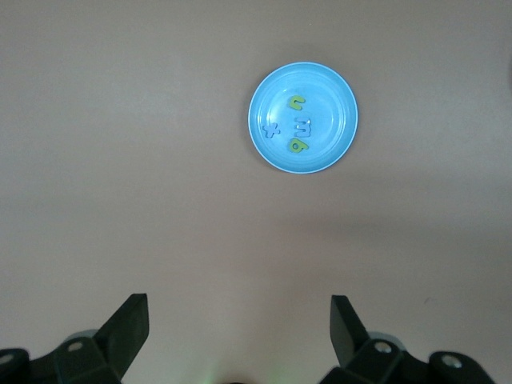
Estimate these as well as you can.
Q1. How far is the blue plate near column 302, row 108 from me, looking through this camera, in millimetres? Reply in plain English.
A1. In this image, the depth of the blue plate near column 302, row 108 is roughly 582 millimetres.

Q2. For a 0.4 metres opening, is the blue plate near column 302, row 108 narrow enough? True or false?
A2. True

